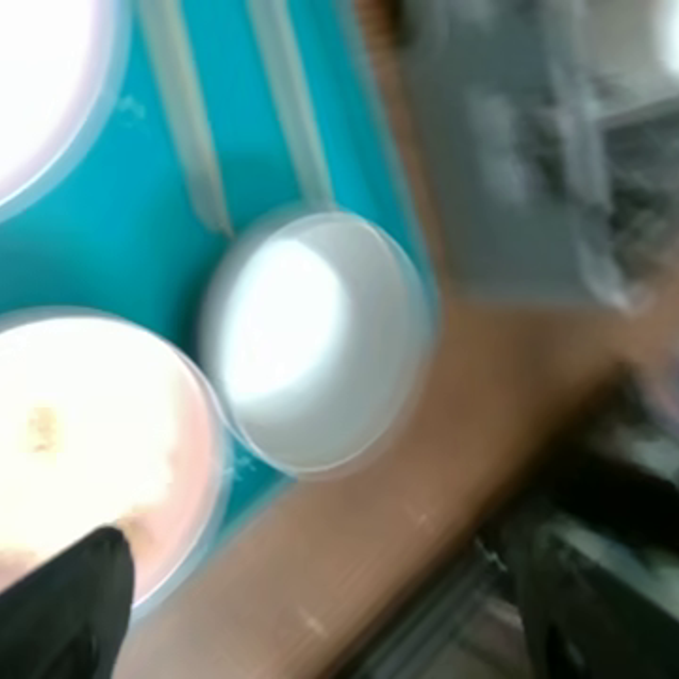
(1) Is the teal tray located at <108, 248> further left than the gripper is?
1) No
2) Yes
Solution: 2
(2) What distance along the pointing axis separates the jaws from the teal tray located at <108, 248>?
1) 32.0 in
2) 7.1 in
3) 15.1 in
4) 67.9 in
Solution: 2
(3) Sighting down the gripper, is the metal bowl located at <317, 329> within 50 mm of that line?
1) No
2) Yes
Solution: 1
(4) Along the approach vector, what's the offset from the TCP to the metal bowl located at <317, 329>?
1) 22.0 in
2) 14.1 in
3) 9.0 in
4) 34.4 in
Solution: 3
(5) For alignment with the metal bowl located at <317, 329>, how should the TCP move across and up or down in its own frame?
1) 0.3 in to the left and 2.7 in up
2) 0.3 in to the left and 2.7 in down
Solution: 2
